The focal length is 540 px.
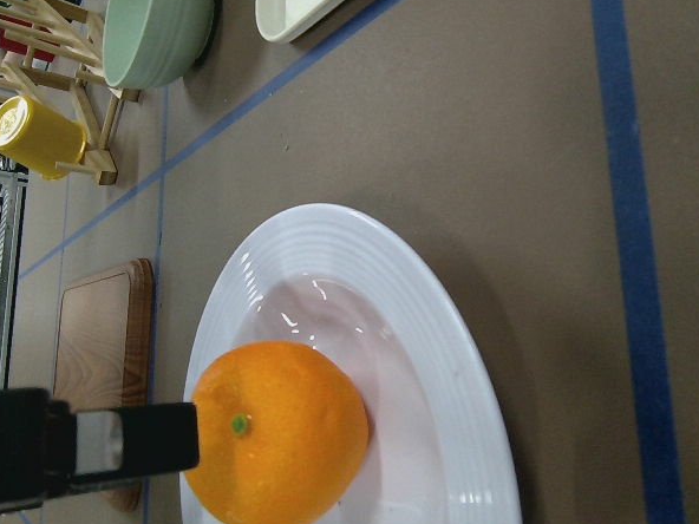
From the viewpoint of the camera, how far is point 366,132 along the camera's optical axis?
0.856 feet

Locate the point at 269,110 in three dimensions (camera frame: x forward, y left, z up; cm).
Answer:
(34.0, 5.0, 9.5)

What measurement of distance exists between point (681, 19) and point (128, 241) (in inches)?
19.93

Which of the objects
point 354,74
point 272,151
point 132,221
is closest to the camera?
point 354,74

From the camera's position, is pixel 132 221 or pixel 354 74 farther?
pixel 132 221

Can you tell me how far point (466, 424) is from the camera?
15.9 cm

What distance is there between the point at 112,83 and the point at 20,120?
19.4 centimetres

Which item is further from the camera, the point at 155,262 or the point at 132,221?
the point at 132,221

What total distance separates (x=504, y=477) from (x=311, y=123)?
8.44 inches

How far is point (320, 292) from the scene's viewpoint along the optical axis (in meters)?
0.237

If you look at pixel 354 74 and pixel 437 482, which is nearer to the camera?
pixel 437 482

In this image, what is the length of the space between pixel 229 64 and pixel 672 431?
1.170ft

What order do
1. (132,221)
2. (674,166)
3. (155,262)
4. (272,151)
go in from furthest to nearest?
1. (132,221)
2. (155,262)
3. (272,151)
4. (674,166)

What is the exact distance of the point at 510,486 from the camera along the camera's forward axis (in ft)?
0.472

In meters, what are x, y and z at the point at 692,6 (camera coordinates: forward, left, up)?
(0.151, -0.097, 0.072)

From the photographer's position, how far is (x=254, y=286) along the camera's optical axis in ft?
0.881

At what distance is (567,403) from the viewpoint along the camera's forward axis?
170 millimetres

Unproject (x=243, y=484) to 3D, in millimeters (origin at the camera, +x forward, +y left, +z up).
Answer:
(198, 38, -80)

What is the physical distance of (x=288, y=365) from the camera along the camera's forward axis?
8.40 inches

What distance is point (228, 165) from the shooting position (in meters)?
0.378

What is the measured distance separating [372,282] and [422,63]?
10.3 cm

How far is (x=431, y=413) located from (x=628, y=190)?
91mm

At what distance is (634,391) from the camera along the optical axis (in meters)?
0.154
